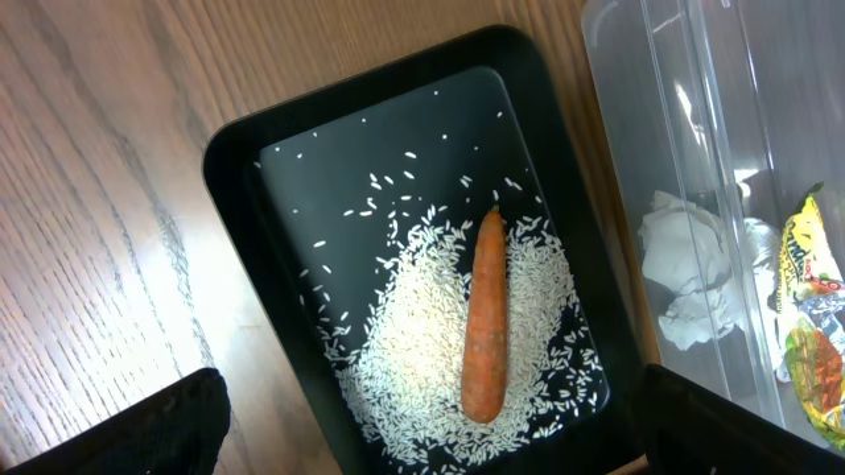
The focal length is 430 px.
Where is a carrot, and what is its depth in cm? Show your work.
Pixel: (485, 317)
Edges: (480, 423), (498, 208)
Apparent size = √((498 − 480)² + (423 − 208)²) = 216 px
Physical size ≈ 13.1 cm
Depth = focal length × physical size / apparent size = 430 × 13.1 / 216 = 26.1 cm
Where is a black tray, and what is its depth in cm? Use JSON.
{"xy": [227, 157], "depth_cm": 23.1}
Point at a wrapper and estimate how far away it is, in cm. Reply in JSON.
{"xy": [808, 310], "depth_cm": 26.3}
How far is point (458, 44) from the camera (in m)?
0.225
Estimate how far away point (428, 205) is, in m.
0.267
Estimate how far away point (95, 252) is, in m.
0.247
